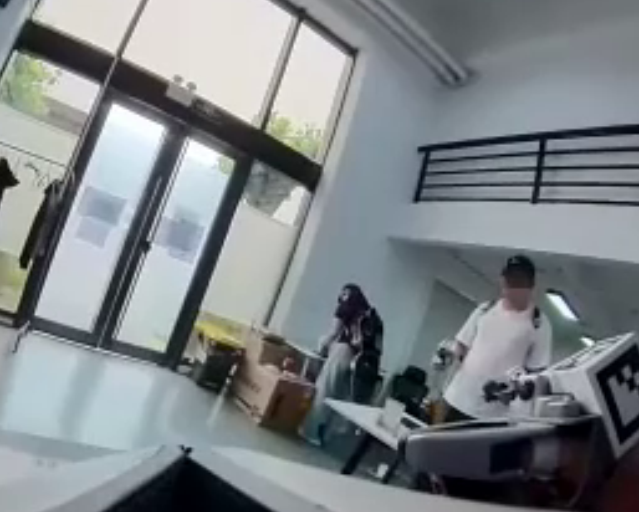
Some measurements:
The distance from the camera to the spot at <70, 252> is 110 in.
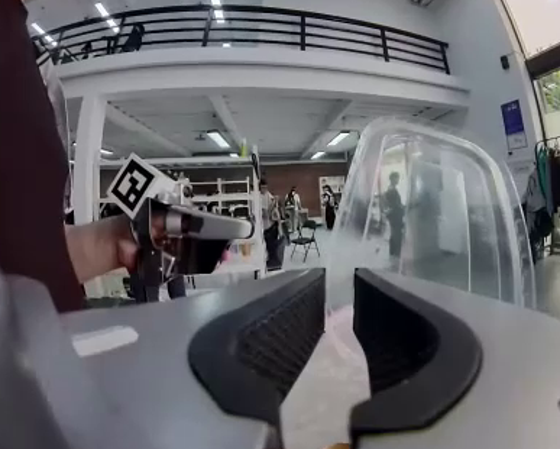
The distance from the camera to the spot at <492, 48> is 55 in.
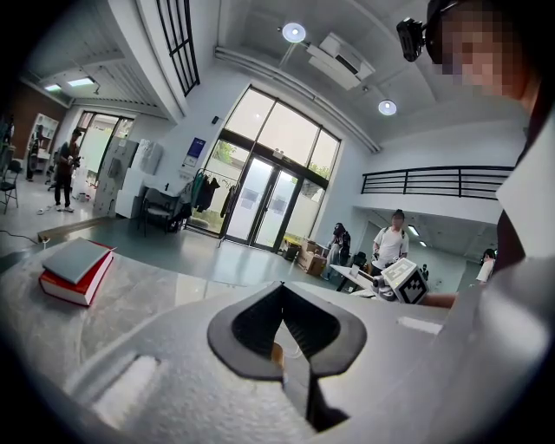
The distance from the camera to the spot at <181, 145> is 92 in.
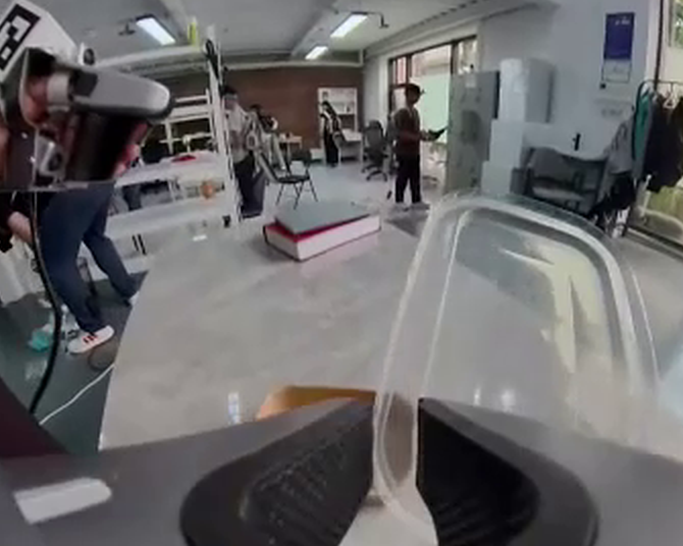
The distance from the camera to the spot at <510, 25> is 103 in.
